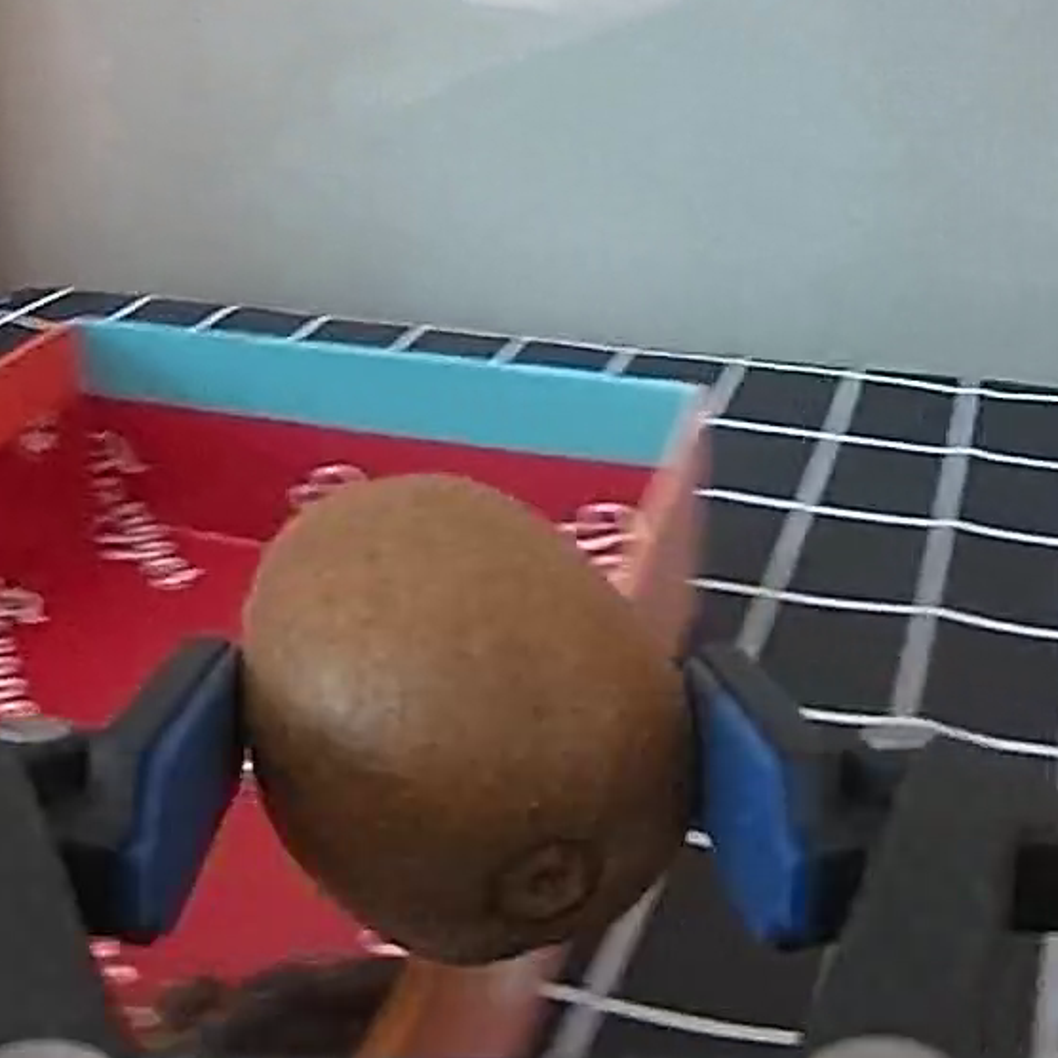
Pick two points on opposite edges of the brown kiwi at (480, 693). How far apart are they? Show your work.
Actual size ≈ 3.7 cm
Edge pixels: (303, 864), (600, 579)
Size in pixels = sqrt((600 - 303)^2 + (864 - 579)^2) = 412 px
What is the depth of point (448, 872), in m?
0.114
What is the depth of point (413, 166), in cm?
55.7
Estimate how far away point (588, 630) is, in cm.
12.1
